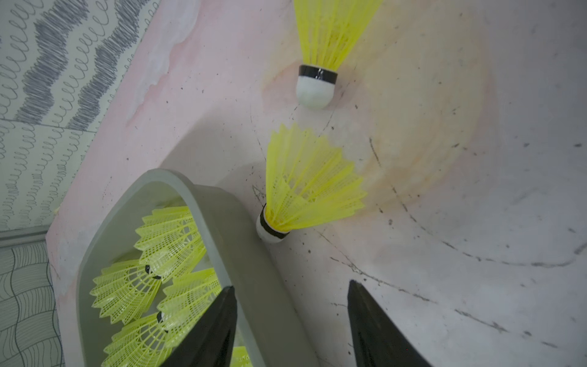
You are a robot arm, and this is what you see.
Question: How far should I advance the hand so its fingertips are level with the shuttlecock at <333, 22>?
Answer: about 7.1cm

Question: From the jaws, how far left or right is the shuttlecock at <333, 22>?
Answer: right: 2.2cm

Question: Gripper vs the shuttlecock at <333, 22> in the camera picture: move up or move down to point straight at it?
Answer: up

